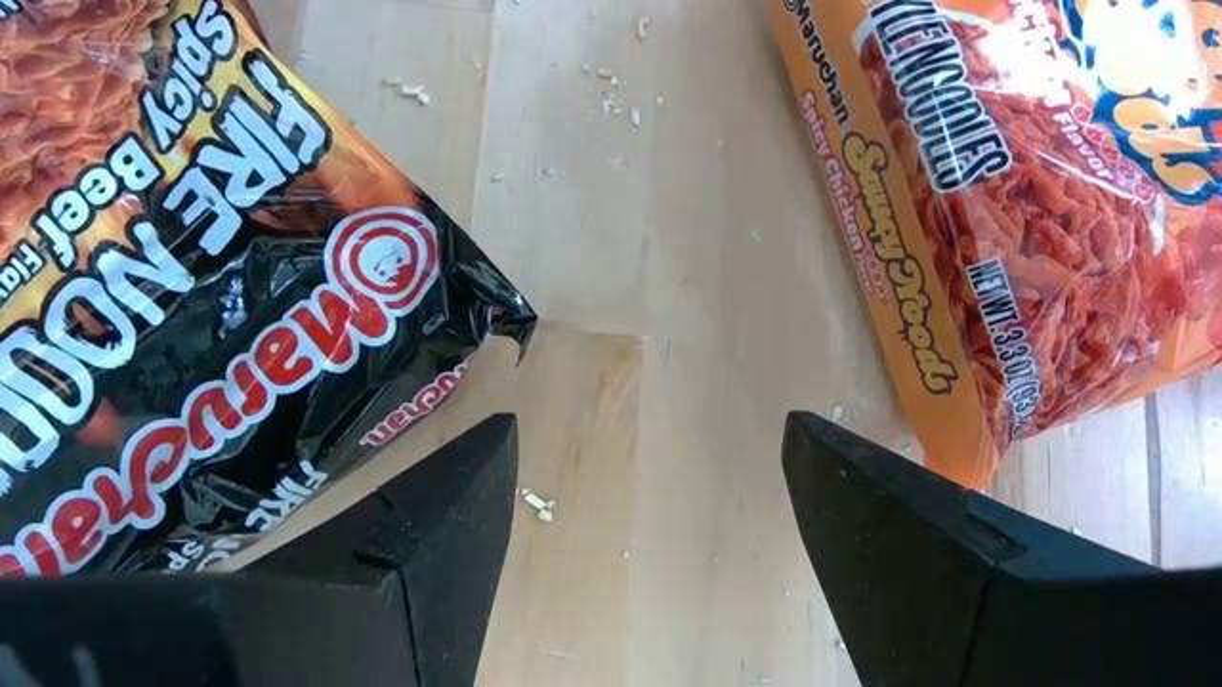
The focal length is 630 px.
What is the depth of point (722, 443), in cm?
15.0
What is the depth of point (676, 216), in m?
0.157
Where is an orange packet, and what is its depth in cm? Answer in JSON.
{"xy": [1012, 212], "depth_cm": 12.0}
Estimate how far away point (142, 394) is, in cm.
11.2
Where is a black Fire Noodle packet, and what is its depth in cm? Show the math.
Position in the image: (174, 270)
Endpoints: (269, 44), (269, 533)
Apparent span = 533 - 44 = 489 px
True span ~ 9.4 cm
Depth = focal length * true span / apparent span = 630 * 9.4 / 489 = 12.1 cm
